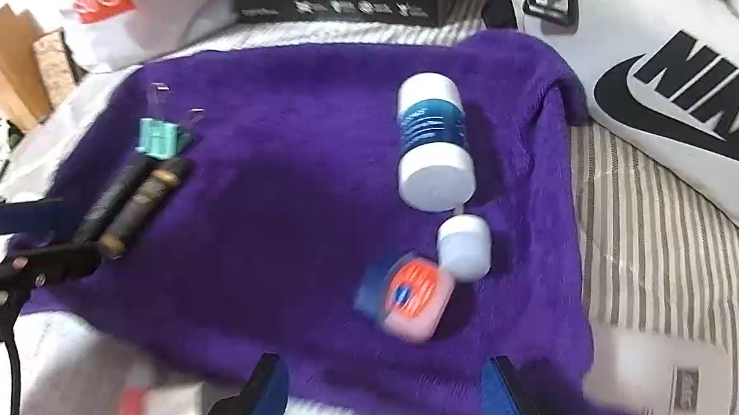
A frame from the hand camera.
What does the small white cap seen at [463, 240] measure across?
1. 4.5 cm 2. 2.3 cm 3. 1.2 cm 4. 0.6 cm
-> 2
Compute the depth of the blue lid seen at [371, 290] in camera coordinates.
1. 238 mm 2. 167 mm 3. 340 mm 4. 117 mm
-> 2
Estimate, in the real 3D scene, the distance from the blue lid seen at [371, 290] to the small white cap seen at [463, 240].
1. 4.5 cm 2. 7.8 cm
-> 1
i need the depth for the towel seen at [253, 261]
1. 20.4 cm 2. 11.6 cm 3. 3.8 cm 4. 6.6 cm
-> 1
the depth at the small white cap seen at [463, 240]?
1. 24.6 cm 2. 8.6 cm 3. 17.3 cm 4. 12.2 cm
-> 3
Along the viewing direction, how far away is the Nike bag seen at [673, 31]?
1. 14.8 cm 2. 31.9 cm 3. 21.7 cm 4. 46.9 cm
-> 1
